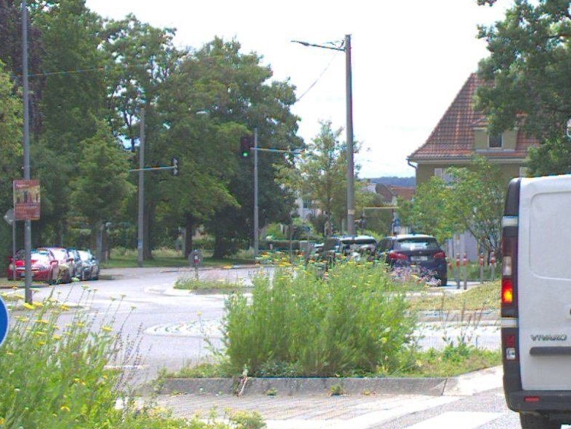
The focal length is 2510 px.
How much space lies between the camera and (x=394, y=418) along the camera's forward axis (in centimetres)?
1981

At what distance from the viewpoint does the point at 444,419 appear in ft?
65.5

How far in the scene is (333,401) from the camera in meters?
22.3

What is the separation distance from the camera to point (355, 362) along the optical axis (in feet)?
78.1

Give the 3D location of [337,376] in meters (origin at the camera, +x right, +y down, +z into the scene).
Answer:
(0.49, 1.52, 23.64)

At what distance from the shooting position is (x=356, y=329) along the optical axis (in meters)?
24.0

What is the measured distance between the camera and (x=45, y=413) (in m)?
14.0

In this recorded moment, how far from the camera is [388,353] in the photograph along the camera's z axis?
24.1m

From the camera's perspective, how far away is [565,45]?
259ft

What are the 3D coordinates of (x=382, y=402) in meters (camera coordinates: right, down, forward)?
(0.85, 1.64, 21.97)

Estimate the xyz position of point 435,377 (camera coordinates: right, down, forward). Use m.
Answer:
(1.39, 1.51, 23.25)

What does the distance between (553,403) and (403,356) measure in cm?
724

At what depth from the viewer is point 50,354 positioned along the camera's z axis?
14.5m
